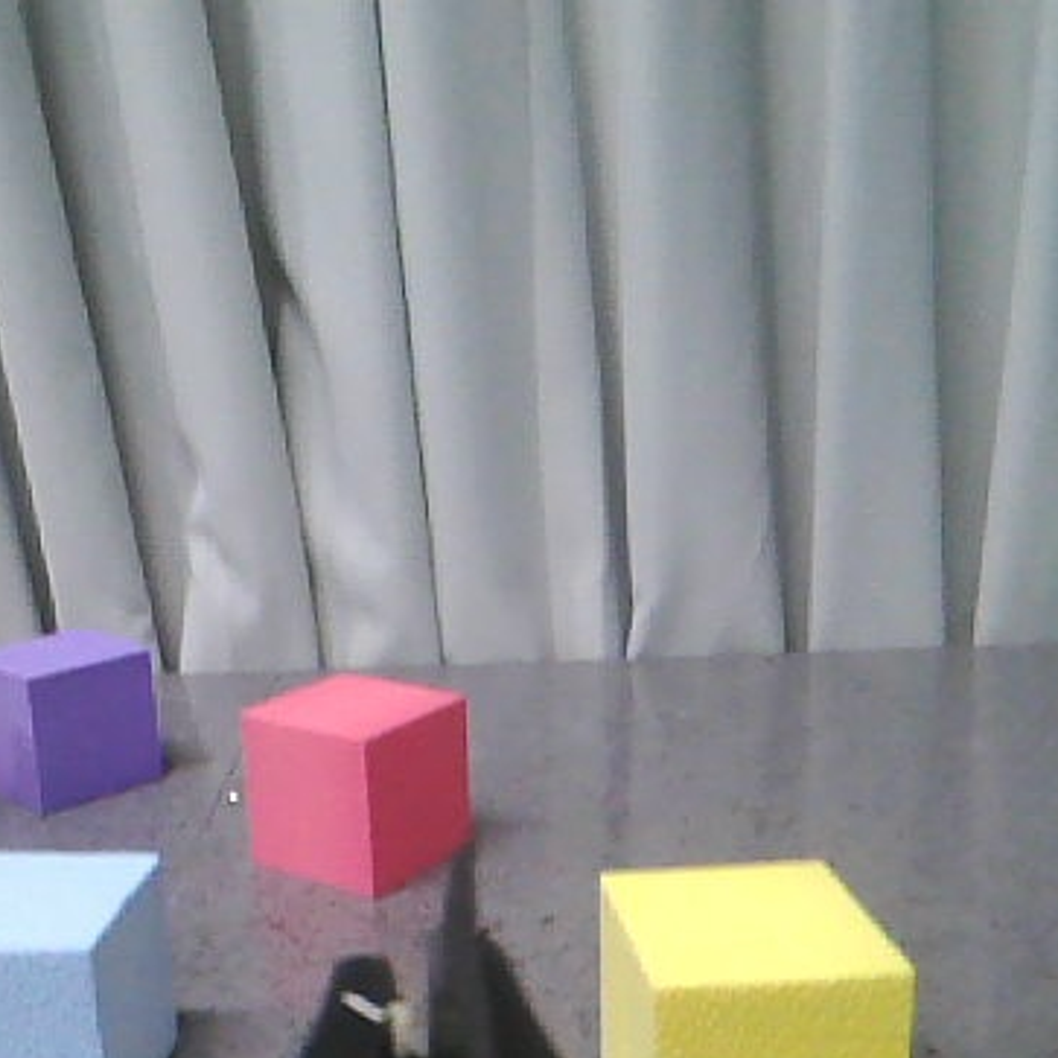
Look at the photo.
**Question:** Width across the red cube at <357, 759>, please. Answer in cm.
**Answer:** About 8.2 cm.

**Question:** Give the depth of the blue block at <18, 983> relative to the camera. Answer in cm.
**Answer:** About 35.8 cm.

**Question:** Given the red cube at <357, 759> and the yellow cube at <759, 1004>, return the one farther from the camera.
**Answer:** The red cube.

